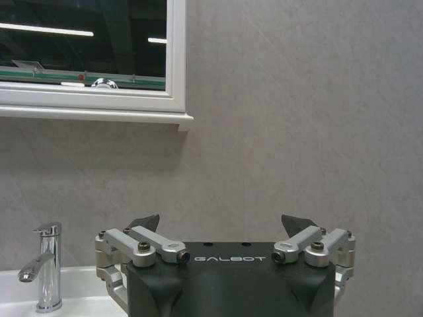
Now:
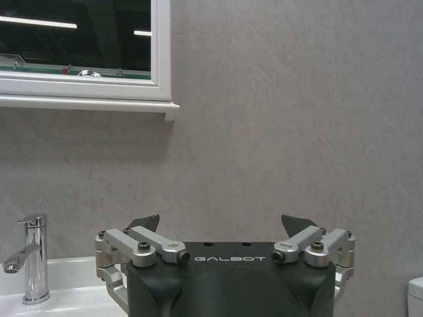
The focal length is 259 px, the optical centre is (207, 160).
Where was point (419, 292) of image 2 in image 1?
out of view
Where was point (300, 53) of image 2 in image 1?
[315, 63]
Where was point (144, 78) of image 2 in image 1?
[159, 88]
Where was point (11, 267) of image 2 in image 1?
[26, 276]
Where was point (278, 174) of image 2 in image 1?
[292, 186]
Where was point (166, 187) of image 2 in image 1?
[179, 198]
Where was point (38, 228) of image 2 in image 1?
[52, 236]
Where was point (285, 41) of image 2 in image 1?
[299, 52]
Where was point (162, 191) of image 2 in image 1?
[174, 202]
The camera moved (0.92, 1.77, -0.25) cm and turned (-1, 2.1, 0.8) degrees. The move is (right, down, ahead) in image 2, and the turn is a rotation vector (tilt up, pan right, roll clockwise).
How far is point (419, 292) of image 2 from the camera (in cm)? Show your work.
Match in image 1: out of view, so can't triangulate
Depth ~ 80.2 cm
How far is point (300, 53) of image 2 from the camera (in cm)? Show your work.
Match in image 1: (315, 63)
Lens distortion: small
Without the rotation = (315, 63) rotated by (1, -2.1, -0.8) degrees = (303, 58)
Disparity in y = 58 - 53 = 5 px, too small to triangulate
Depth ~ 83.5 cm
